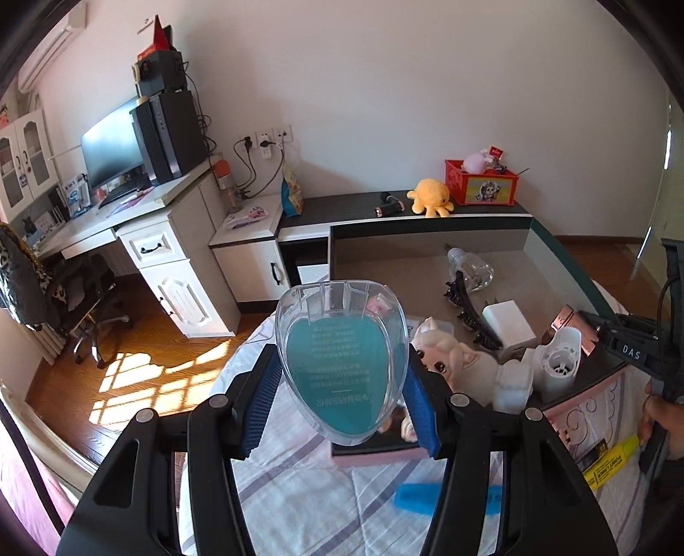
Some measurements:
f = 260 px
Q: Okay, the point at x=425, y=232 versus the point at x=410, y=153: which one's closer to the camera?
A: The point at x=425, y=232, it seems.
Q: what depth is the point at x=531, y=256 at
A: 11.6 inches or so.
Q: Work out how far the point at x=311, y=298 is from the camera's viewpoint.
A: Close to 5.6 inches.
Q: i need the depth for the point at x=371, y=82
A: 36.1 inches.
Q: Less than 4.2 inches between the lens and the point at x=552, y=326? (yes/no)
A: no
Q: Could you work out the distance between the point at x=389, y=247 and the point at x=410, y=153?
A: Just about 41.6 inches.
Q: The point at x=389, y=247: more than 6 inches from the lens or not? (yes/no)
A: yes
